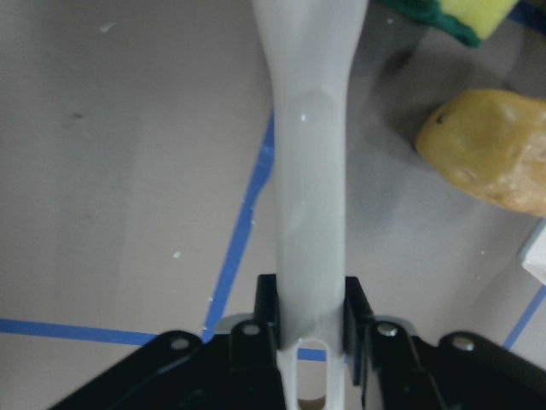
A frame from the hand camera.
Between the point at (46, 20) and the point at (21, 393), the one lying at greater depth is the point at (21, 393).
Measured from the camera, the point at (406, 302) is 27.9 cm away.
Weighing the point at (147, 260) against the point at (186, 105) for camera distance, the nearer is the point at (186, 105).
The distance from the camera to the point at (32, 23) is 16.9 cm.
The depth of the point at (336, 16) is 11.9 cm.
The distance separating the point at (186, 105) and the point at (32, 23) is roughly 7.1 cm.
